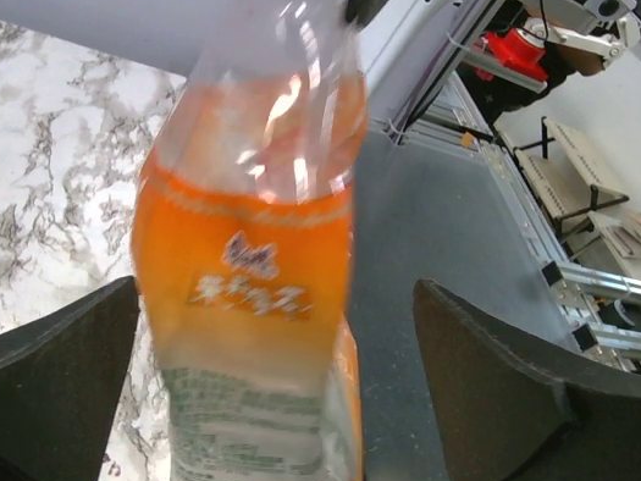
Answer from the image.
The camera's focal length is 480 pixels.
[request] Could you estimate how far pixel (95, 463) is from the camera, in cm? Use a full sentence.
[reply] Looking through the camera, pixel (95, 463) is about 11.5 centimetres away.
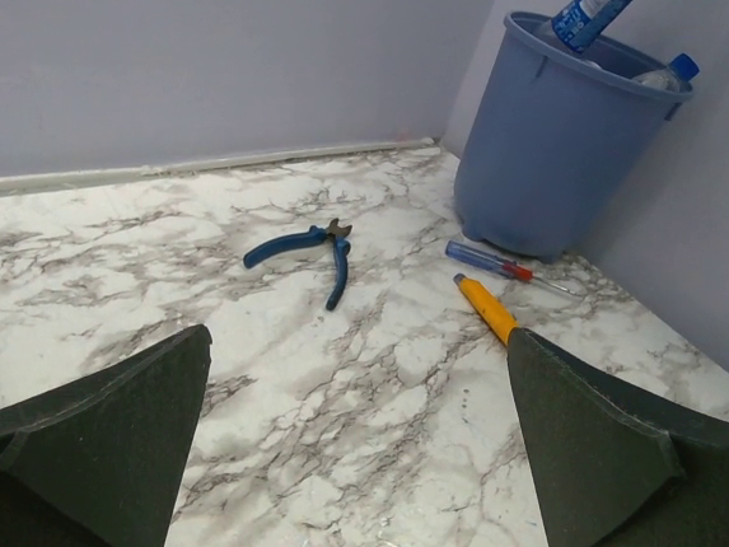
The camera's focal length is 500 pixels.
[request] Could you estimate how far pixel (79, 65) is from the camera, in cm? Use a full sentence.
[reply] Looking through the camera, pixel (79, 65) is about 54.5 centimetres away.
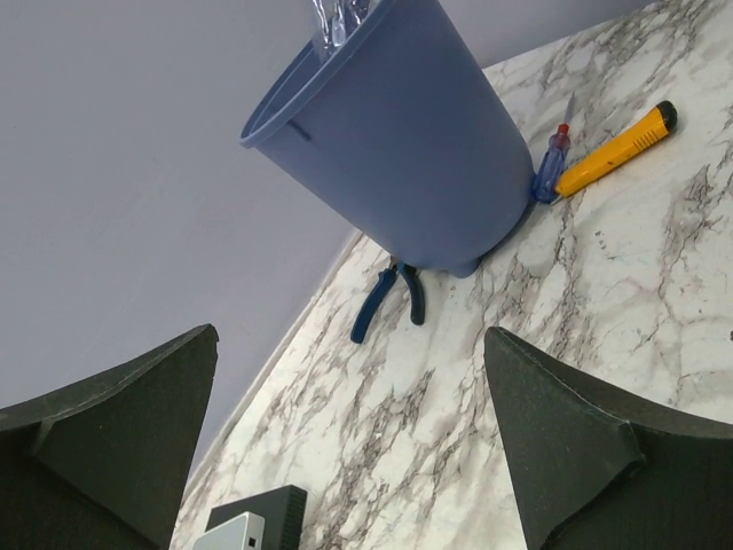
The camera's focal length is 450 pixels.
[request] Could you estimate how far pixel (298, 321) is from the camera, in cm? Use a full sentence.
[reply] Looking through the camera, pixel (298, 321) is about 76.5 centimetres away.
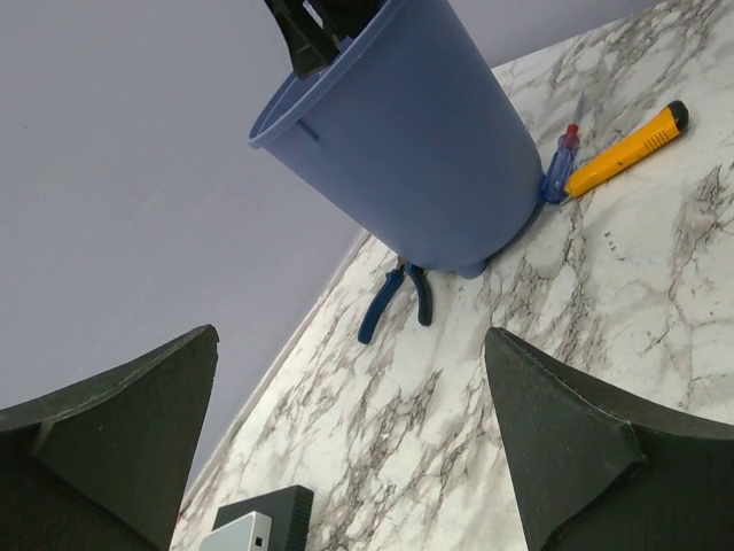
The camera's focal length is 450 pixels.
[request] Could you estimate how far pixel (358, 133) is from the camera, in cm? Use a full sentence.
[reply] Looking through the camera, pixel (358, 133) is about 38.6 centimetres away.
